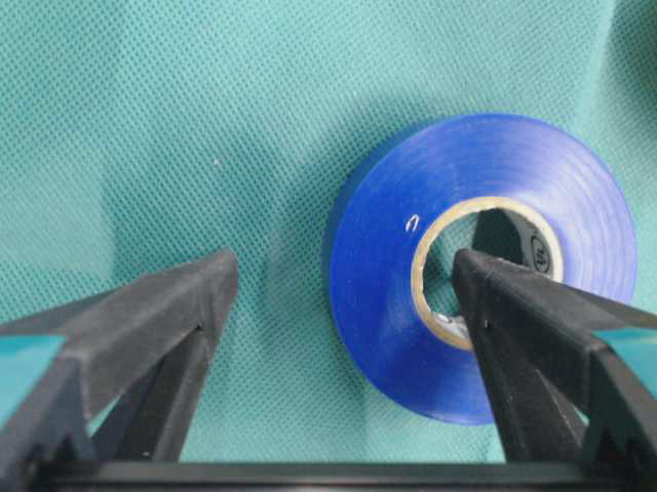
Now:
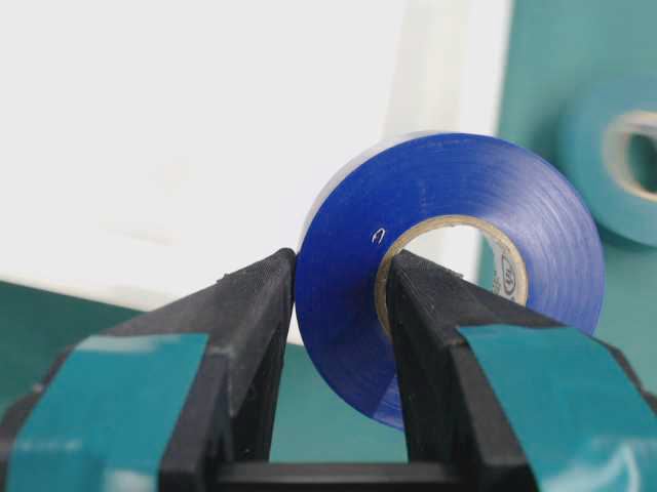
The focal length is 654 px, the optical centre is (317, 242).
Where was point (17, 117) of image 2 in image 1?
out of view
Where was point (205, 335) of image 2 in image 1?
on the gripper
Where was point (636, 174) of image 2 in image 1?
out of view
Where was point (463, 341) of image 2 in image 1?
on the gripper
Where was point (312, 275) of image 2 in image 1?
moved
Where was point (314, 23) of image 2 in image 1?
out of view
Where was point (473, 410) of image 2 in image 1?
on the gripper
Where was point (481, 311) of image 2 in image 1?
on the gripper
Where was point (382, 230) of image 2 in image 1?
moved
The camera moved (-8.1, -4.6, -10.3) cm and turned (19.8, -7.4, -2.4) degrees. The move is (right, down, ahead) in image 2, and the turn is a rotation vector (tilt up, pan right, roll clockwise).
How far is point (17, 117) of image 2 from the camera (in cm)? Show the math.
Match in image 1: out of view, so can't triangulate
Depth ≈ 28.1 cm
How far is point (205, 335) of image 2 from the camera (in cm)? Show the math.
Match in image 1: it moves with the camera, so can't triangulate
Depth ≈ 8.9 cm
